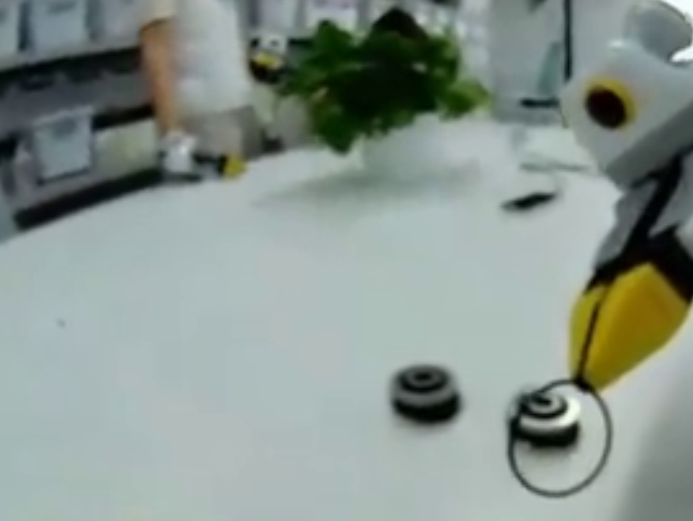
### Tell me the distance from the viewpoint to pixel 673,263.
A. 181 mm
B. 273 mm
A

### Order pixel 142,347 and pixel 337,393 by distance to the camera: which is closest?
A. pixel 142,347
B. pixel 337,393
B

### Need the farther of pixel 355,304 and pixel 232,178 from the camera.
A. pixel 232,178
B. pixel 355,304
A

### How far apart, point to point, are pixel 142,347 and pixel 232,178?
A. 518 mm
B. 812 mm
B

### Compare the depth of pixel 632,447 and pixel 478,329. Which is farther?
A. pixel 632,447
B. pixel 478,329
B

